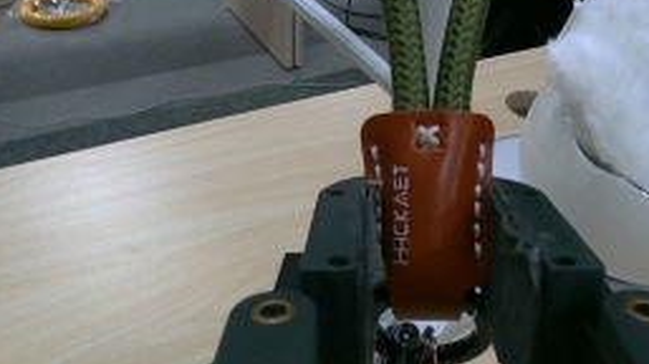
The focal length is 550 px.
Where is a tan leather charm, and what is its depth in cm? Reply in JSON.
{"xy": [425, 147], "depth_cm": 9.7}
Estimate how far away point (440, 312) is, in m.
0.103
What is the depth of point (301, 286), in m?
0.076
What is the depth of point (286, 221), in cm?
33.0
